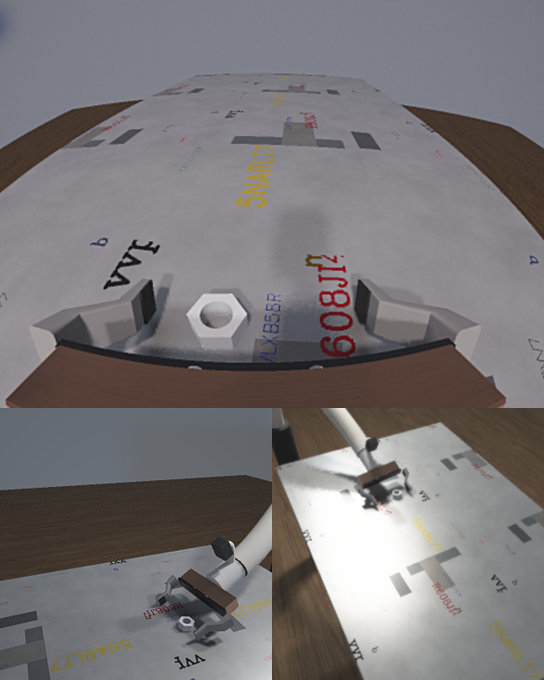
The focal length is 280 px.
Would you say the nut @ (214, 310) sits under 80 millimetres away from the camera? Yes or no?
no

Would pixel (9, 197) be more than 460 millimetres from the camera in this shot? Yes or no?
no

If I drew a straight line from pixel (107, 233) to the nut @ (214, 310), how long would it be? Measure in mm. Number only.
121

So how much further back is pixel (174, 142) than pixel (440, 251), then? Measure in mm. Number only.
174

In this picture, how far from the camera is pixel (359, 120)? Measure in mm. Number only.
448

